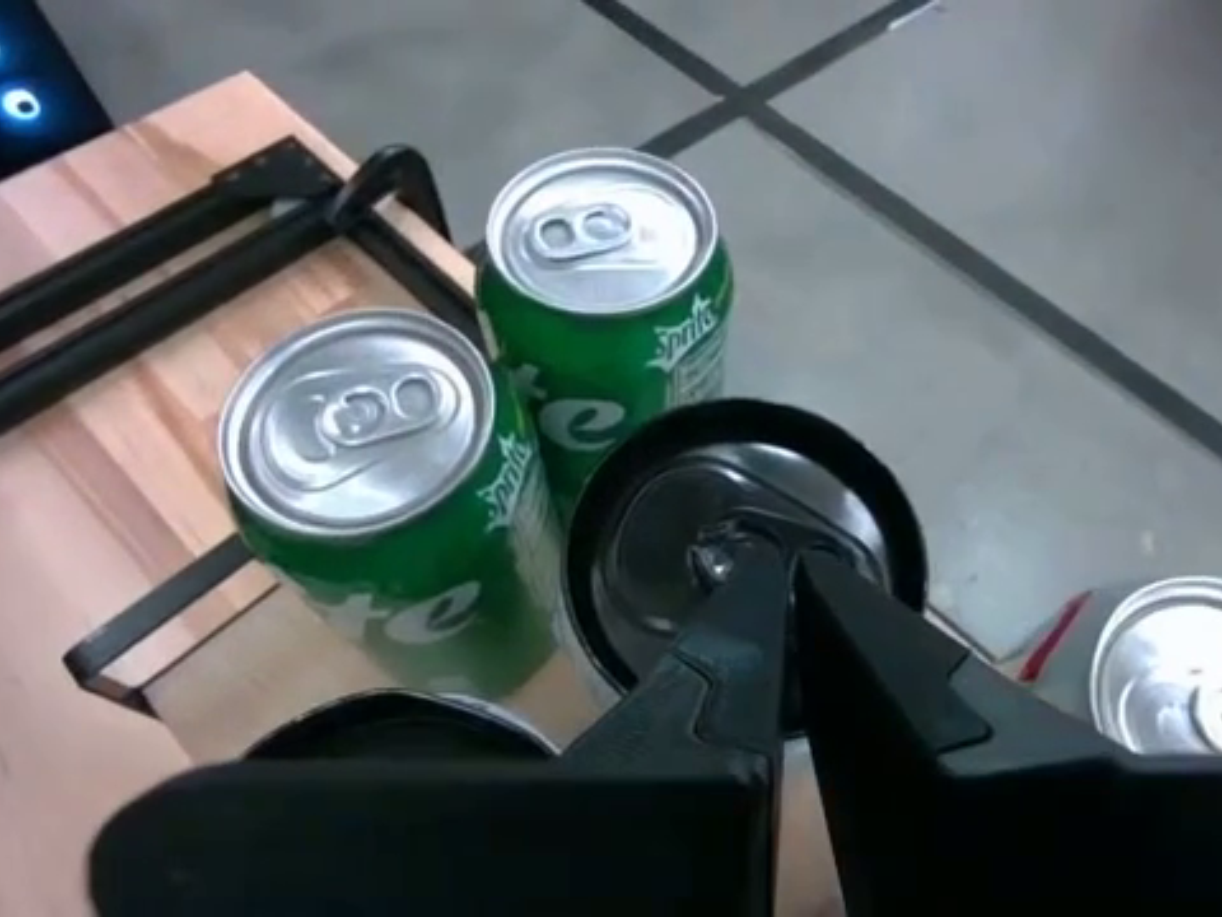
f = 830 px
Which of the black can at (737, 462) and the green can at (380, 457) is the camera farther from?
green can
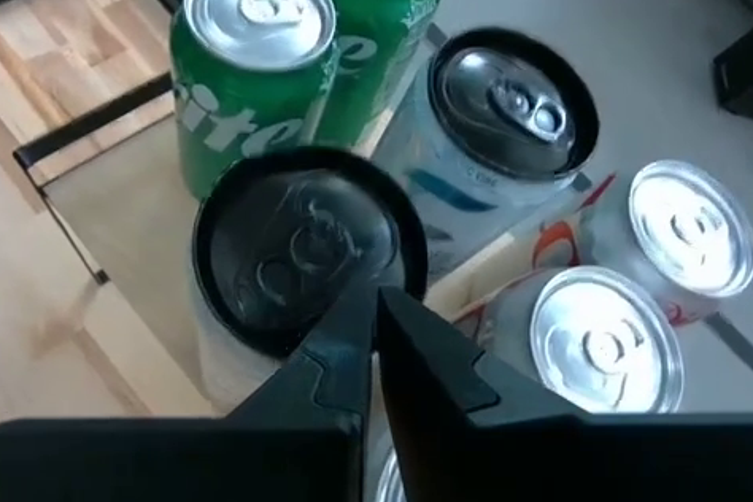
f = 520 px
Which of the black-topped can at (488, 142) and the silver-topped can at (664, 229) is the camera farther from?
silver-topped can
